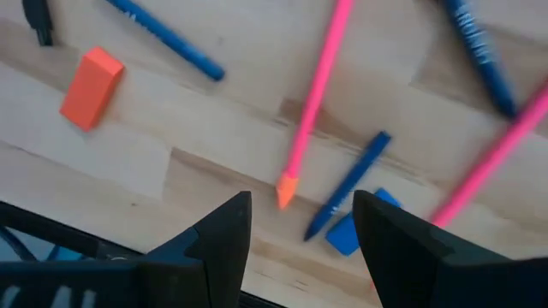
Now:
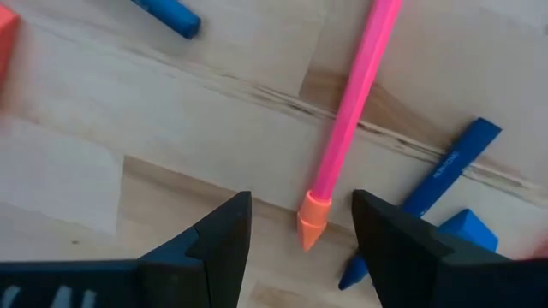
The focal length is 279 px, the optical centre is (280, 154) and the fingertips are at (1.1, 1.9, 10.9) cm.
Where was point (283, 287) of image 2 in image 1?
[268, 240]
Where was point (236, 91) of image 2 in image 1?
[243, 111]
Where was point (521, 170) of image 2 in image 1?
[413, 163]
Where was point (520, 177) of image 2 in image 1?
[413, 168]
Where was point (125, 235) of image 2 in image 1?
[166, 200]
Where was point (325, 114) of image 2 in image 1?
[293, 125]
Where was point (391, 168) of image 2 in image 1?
[332, 159]
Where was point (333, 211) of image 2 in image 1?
[298, 185]
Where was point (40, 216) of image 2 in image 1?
[113, 186]
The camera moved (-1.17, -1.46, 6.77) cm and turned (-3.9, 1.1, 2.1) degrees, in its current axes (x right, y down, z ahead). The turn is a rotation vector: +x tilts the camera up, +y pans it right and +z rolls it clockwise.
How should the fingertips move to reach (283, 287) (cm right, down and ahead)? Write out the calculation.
Same point in image 1: (268, 240)
Lens distortion: small
Without the rotation = (268, 240) rotated by (3.9, -1.1, -2.1) degrees = (266, 220)
Parallax in y = 220 − 287 = -67 px
Pixels from centre = 220 − 154 = 66 px
Depth = (focal length × move down − pixels from centre × move ahead) ÷ parallax = (279 × (-1.46) − 66 × 6.77) ÷ (-67) = (-407.34 − 446.82) ÷ (-67) = -854.16 ÷ (-67) = 12.7 cm
Right of the camera = (x − centre x) × depth ÷ focal length = (283 − 280) × 12.7 ÷ 279 = 0.1 cm
Down from the camera = (y − centre y) × depth ÷ focal length = (287 − 154) × 12.7 ÷ 279 = 6.1 cm
Offset = (right, down, depth) − fingertips = (0.1, 6.1, 12.7) − (1.1, 1.9, 10.9) = (-1.0, 4.2, 1.8) cm
Between the fingers? no
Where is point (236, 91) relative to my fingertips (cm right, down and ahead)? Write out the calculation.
Same point in image 1: (243, 111)
Lens distortion: small
Without the rotation = (243, 111) rotated by (3.9, -1.1, -2.1) degrees = (235, 93)
Parallax in y = 93 − 91 = 2 px, too small to triangulate
Estimated depth ≈ 9.4 cm
Right of the camera = (x − centre x) × depth ÷ focal length = (236 − 280) × 9.4 ÷ 279 = -1.5 cm
Down from the camera = (y − centre y) × depth ÷ focal length = (91 − 154) × 9.4 ÷ 279 = -2.1 cm
Offset = (right, down, depth) − fingertips = (-1.5, -2.1, 9.4) − (1.1, 1.9, 10.9) = (-2.6, -4.0, -1.5) cm
Between the fingers? no
